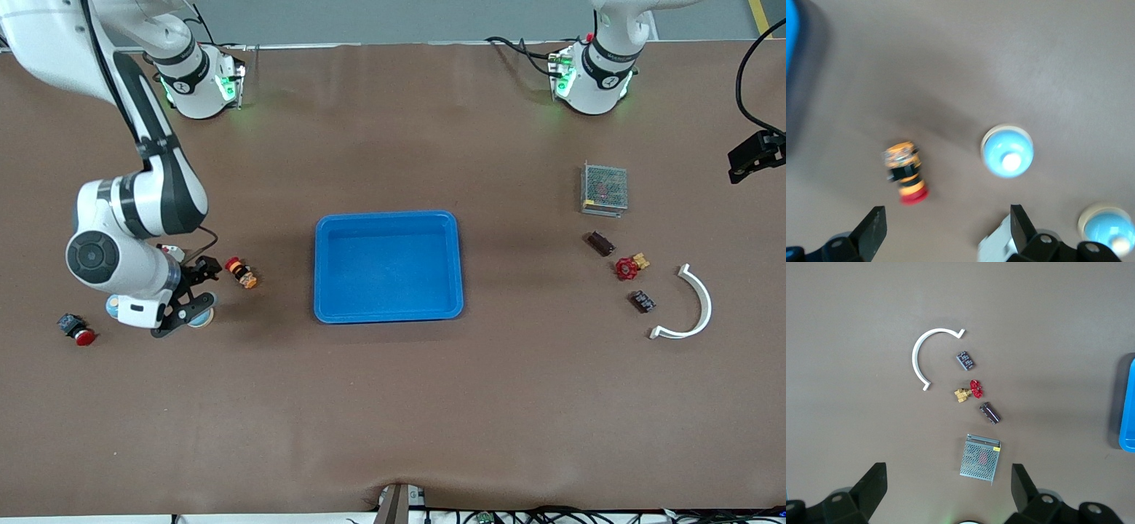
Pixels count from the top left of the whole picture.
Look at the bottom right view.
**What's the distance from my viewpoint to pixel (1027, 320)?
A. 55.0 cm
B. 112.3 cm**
A

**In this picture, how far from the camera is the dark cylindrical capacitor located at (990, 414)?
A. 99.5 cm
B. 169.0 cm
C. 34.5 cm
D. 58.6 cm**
D

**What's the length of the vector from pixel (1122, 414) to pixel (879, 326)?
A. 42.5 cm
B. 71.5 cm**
B

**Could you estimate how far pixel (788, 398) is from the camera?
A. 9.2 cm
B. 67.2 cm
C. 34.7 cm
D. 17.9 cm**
B

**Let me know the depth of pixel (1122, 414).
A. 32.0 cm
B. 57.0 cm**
B

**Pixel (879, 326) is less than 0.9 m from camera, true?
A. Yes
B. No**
A

